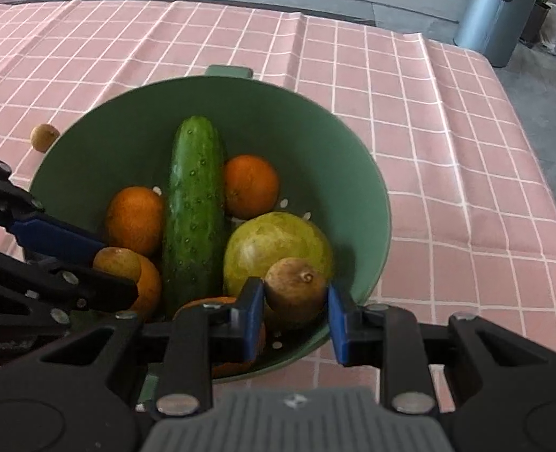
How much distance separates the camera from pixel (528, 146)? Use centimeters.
36.3cm
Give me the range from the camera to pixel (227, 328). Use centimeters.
10.0cm
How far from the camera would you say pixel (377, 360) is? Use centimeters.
9.7cm
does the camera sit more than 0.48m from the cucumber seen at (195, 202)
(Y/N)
N
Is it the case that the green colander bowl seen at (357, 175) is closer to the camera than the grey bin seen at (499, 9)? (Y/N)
Y
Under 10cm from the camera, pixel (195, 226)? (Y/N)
N
